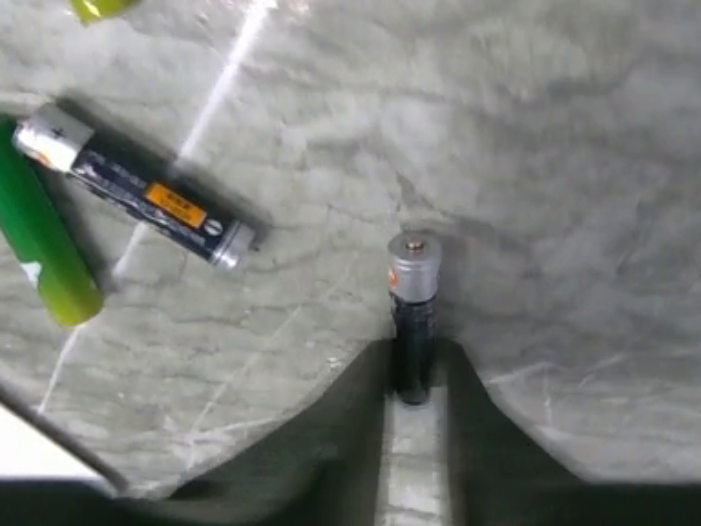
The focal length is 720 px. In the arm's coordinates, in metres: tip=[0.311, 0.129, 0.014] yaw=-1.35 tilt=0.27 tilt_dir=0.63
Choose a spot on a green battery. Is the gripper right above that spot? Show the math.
Green battery: at (10, 187)
Spot straight below the gripper: (413, 355)
Error right in the picture ≈ -0.071 m
Error up in the picture ≈ 0.039 m
Picture right, in the arm's axes = (cos(yaw), sin(yaw)) = (cos(-1.35), sin(-1.35)) = (0.219, -0.976)
Picture up, in the arm's axes = (-sin(yaw), cos(yaw)) = (0.976, 0.219)
Move = error right × picture right + error up × picture up = -0.071 × (0.219, -0.976) + 0.039 × (0.976, 0.219) = (0.023, 0.078) m
Target = tip + move = (0.311, 0.129) + (0.023, 0.078) = (0.334, 0.207) m
Length of the move = √(0.023² + 0.078²) = 0.081 m
Lined up (within 0.02 m)? 0.081 ≥ 0.02, so no
